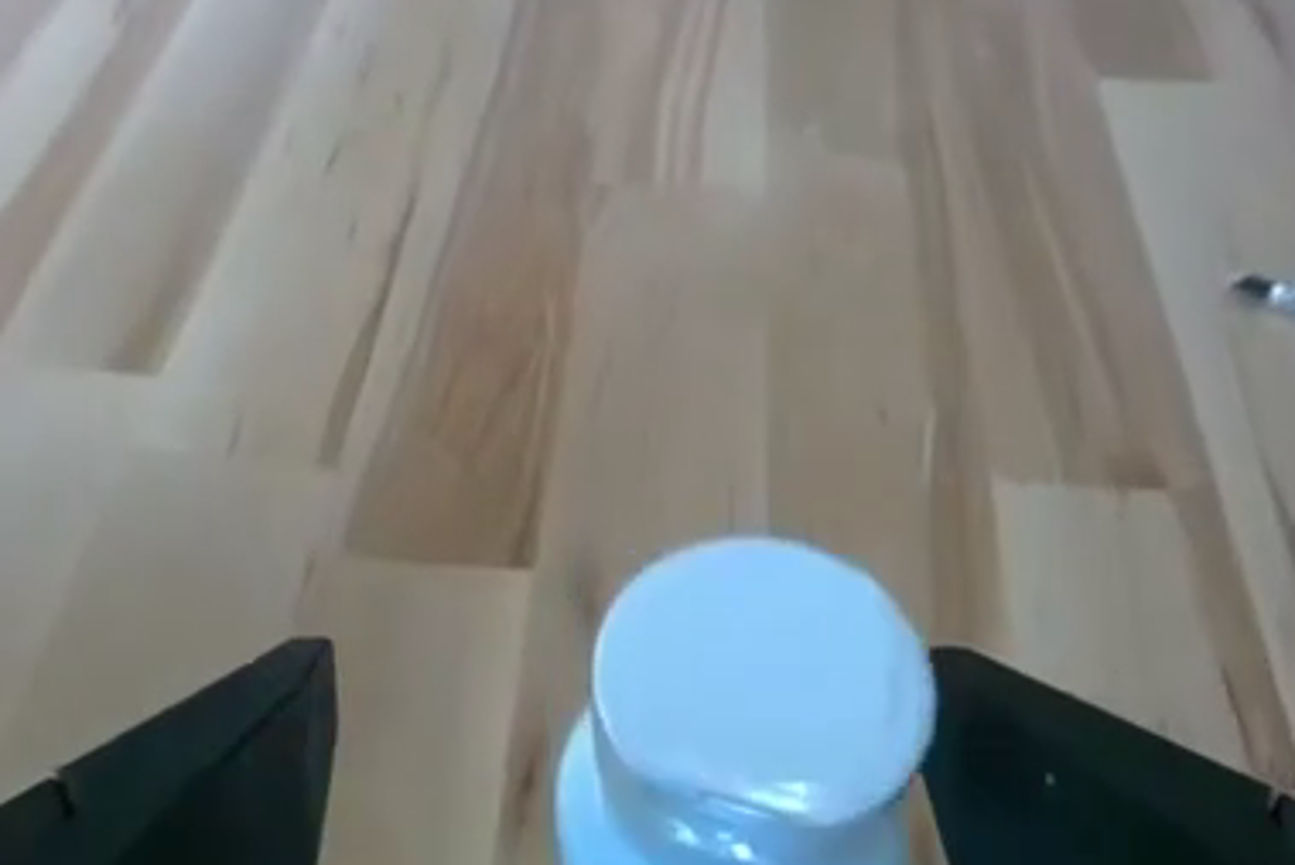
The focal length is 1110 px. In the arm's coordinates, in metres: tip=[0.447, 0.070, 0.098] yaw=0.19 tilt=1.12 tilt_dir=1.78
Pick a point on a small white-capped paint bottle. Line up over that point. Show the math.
Small white-capped paint bottle: pixel (750, 736)
Going straight down, the gripper lands at: (635, 714)
Error right in the image ≈ 0.007 m
Error up in the image ≈ -0.016 m
Image right, in the arm's axes = (cos(yaw), sin(yaw)) = (cos(0.19), sin(0.19)) = (0.982, 0.189)
Image up, in the arm's axes = (-sin(yaw), cos(yaw)) = (-0.189, 0.982)
Move = error right · image right + error up · image up = 0.007 · (0.982, 0.189) + (-0.016) · (-0.189, 0.982) = (0.010, -0.014) m
New position = tip + move = (0.447, 0.070) + (0.010, -0.014) = (0.457, 0.056) m
Length of the move = √(0.010² + (-0.014)²) = 0.017 m
Already lined up (within 0.02 m)? 0.017 < 0.02, so yes
